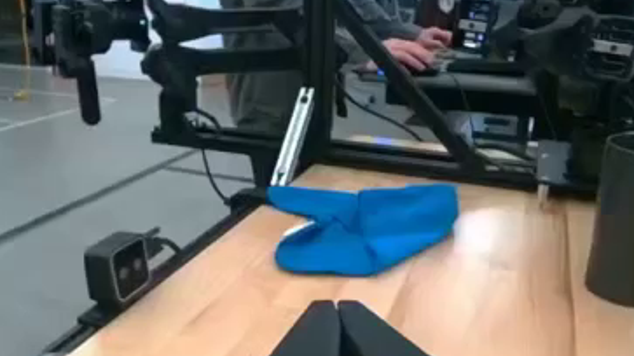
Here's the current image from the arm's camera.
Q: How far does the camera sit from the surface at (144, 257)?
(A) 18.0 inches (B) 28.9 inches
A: A
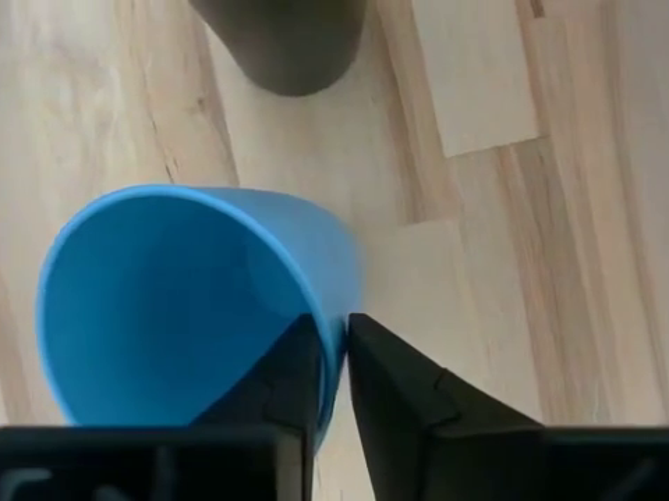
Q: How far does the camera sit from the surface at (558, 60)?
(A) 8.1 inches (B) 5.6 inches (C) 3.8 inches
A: A
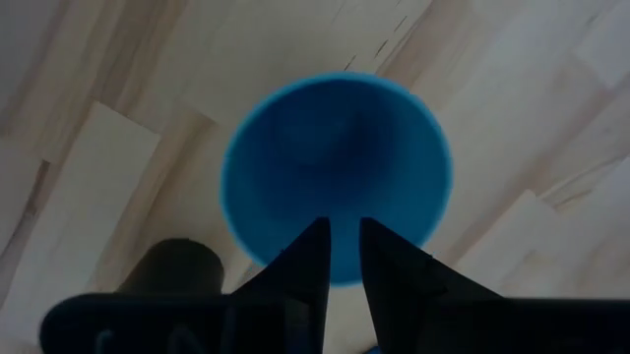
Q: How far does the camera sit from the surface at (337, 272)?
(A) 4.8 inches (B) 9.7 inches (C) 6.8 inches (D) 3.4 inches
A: A
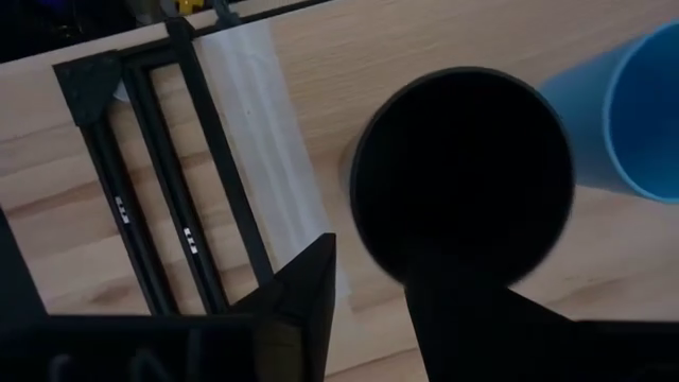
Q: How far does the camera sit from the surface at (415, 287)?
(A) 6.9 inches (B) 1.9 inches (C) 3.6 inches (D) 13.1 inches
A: C
